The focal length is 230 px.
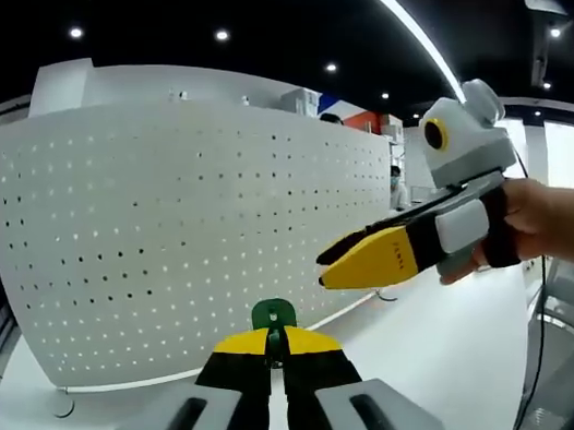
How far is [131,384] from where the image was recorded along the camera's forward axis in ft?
0.676

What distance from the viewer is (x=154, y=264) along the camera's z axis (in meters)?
0.229

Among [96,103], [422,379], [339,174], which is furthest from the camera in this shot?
[96,103]

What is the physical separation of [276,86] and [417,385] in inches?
140.69

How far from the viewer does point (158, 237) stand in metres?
0.230

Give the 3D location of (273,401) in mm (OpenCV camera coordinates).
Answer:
(-13, 243, 230)

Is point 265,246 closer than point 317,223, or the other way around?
point 265,246

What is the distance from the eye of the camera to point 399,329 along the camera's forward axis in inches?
14.63

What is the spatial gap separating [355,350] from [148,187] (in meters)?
0.387

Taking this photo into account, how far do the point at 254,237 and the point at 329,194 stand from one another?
5.87 inches

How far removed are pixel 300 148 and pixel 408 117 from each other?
585.7cm

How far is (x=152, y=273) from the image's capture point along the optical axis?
228 mm

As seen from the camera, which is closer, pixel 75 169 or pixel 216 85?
pixel 75 169

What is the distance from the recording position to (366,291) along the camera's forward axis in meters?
0.500

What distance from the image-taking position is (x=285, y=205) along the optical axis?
0.328 meters

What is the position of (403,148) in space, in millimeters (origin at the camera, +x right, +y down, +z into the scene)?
(2589, -1461, 4517)

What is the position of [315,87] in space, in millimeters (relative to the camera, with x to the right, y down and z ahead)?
(524, -2176, 3520)

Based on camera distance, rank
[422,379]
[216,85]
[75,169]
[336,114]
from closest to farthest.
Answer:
[75,169]
[422,379]
[216,85]
[336,114]

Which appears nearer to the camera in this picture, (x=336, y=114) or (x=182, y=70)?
(x=182, y=70)

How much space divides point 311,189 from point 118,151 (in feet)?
0.895

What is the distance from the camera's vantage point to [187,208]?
0.247 meters

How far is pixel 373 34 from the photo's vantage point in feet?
7.096

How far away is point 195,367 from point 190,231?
208 mm
